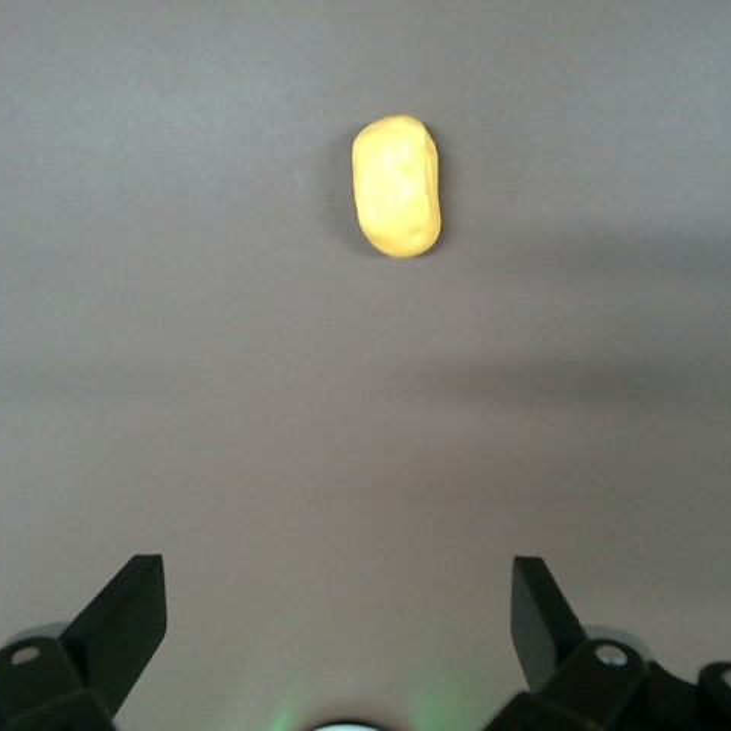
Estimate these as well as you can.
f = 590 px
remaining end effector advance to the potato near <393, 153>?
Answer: 222 mm along the approach axis.
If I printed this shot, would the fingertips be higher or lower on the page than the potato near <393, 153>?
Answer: The fingertips are lower in the shot.
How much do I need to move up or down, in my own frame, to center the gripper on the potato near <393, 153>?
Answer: 181 mm up in the tool frame.
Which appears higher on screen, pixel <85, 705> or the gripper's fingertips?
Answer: In the camera image, the gripper's fingertips appear higher than pixel <85, 705>.
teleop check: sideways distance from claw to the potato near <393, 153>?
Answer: About 21 mm to the right, I think.
